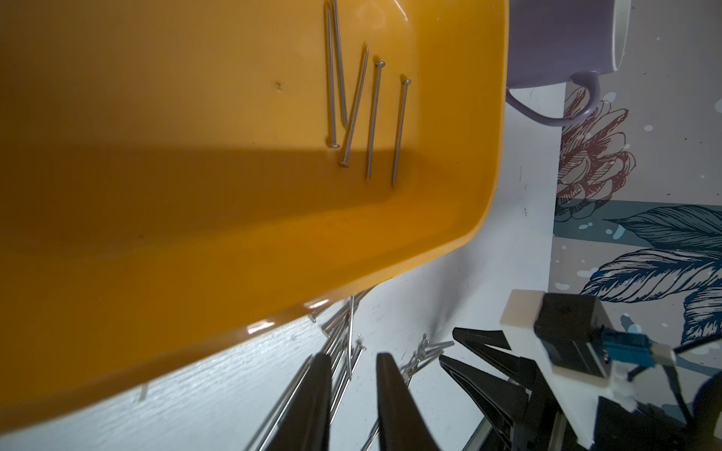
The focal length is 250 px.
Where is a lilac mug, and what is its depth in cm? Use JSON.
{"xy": [568, 36], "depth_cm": 19.2}
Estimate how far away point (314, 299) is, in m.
0.081
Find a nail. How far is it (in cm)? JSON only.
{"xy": [359, 88], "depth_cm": 16.1}
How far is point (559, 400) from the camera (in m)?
0.151
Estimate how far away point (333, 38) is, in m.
0.146
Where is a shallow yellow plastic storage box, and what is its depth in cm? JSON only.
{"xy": [186, 218], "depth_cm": 11.0}
